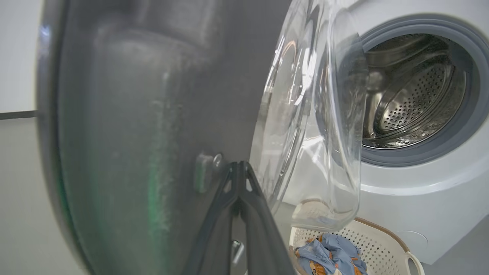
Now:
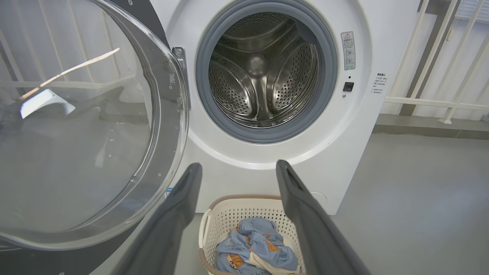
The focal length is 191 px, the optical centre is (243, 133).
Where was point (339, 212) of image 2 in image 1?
[438, 263]
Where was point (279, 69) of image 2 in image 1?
[400, 88]
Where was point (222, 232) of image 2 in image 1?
[301, 237]
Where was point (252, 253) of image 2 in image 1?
[337, 270]
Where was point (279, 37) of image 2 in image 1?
[411, 54]
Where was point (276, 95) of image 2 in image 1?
[387, 115]
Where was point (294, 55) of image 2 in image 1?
[422, 76]
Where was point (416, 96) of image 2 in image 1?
out of view
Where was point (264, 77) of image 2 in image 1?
[379, 93]
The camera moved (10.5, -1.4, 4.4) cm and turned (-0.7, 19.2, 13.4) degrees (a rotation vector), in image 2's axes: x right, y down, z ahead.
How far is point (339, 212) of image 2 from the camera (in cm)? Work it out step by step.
Same point in image 1: (438, 263)
Lens distortion: too large to triangulate
Depth by eye ≈ 65.3 cm
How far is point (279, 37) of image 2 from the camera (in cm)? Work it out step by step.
Same point in image 1: (411, 54)
Lens distortion: too large to triangulate
Depth by eye ≈ 60.8 cm
